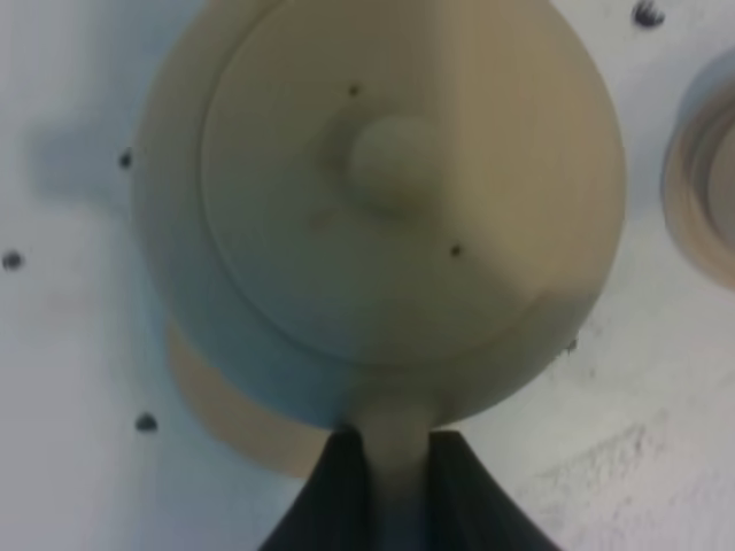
Q1. Is the camera more than 47 cm away from point (722, 196)? Write 1 for yes and 0 for no.
A1. 0

Q2. Between point (722, 196) and point (130, 396), what's the distance?
A2. 20.9 cm.

Q3. What distance separates point (691, 184) from the camera?
A3. 22.2 cm.

Q4. For this image, determine the depth of point (226, 450).
A4. 25.2 cm.

Q5. need distance point (38, 348) to point (644, 274)
A5. 21.4 cm.

Q6. Give me the depth of point (644, 274).
A6. 22.9 cm.

Q7. How much distance separates the camera from point (130, 396)?
A7. 25.5 cm.

